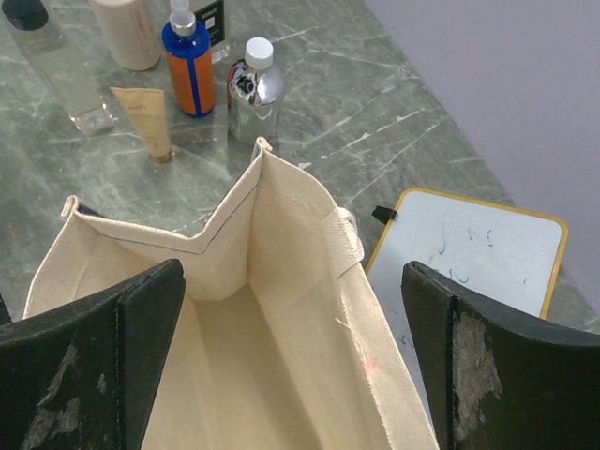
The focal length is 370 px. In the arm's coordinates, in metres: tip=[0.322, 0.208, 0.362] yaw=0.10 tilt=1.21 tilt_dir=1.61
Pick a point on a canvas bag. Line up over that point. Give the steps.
Canvas bag: pixel (282, 244)
Spot straight below the gripper: (258, 318)
Offset right in the picture ~ 0.010 m
Offset up in the picture ~ 0.052 m
Picture right, in the arm's axes = (cos(yaw), sin(yaw)) = (cos(0.10), sin(0.10)) = (0.995, 0.100)
Picture up, in the arm's axes = (-sin(yaw), cos(yaw)) = (-0.100, 0.995)
Move = offset right * picture right + offset up * picture up = 0.010 * (0.995, 0.100) + 0.052 * (-0.100, 0.995) = (0.005, 0.053) m
Goal = tip + move = (0.322, 0.208) + (0.005, 0.053) = (0.327, 0.261) m
Length of the move = sqrt(0.005**2 + 0.053**2) = 0.053 m
Lined up before the move (within 0.02 m)? 0.053 >= 0.02, so no
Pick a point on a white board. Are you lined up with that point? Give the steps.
White board: pixel (478, 253)
Spot straight below the gripper: (258, 318)
Offset right in the picture ~ 0.266 m
Offset up in the picture ~ 0.078 m
Picture right, in the arm's axes = (cos(yaw), sin(yaw)) = (cos(0.10), sin(0.10)) = (0.995, 0.100)
Picture up, in the arm's axes = (-sin(yaw), cos(yaw)) = (-0.100, 0.995)
Move = offset right * picture right + offset up * picture up = 0.266 * (0.995, 0.100) + 0.078 * (-0.100, 0.995) = (0.257, 0.104) m
Goal = tip + move = (0.322, 0.208) + (0.257, 0.104) = (0.579, 0.312) m
Length of the move = sqrt(0.257**2 + 0.104**2) = 0.277 m
Lined up (within 0.02 m)? 0.277 >= 0.02, so no
